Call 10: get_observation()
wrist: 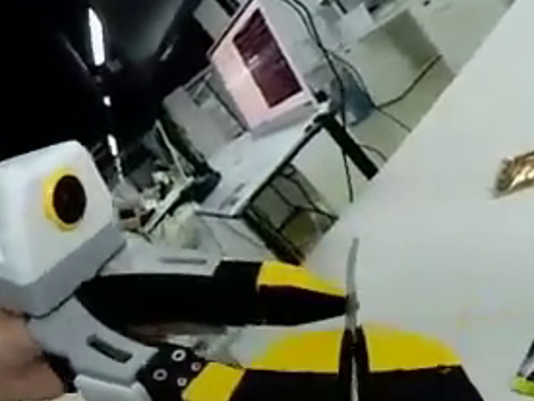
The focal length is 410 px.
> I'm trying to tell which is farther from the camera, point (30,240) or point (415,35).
point (415,35)
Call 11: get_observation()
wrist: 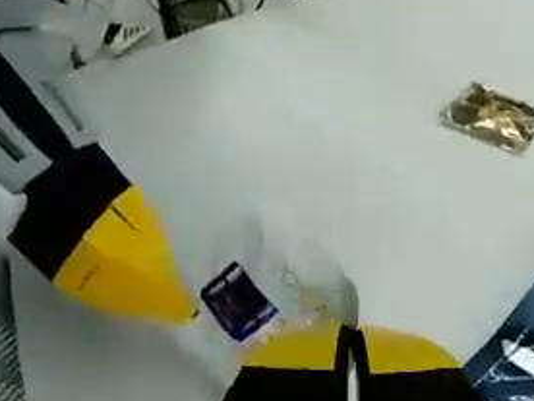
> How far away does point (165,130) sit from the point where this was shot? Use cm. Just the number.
30.4
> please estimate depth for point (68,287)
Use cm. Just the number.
10.8
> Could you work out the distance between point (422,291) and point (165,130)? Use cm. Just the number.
21.8
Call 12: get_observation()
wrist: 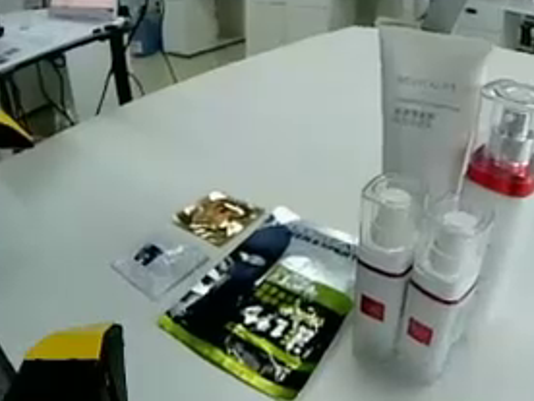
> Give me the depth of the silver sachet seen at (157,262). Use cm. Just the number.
34.0
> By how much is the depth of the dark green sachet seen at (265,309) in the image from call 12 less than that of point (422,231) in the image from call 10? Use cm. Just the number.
15.1
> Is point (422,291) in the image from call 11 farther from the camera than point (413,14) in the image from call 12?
No.
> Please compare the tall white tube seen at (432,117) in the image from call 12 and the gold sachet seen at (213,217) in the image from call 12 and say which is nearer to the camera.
tall white tube
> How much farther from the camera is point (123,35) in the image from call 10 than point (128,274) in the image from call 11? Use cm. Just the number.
81.5
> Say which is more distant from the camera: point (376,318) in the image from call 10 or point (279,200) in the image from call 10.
point (279,200) in the image from call 10
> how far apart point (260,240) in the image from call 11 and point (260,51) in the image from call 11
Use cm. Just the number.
22.5
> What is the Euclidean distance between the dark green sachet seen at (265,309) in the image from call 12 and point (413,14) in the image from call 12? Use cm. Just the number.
298.2
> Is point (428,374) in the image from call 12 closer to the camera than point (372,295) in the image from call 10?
Yes.
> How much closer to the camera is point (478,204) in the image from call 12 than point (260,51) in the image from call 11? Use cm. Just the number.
18.2
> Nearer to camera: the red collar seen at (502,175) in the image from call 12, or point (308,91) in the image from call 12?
red collar seen at (502,175) in the image from call 12
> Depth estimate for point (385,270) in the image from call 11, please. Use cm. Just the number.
18.7
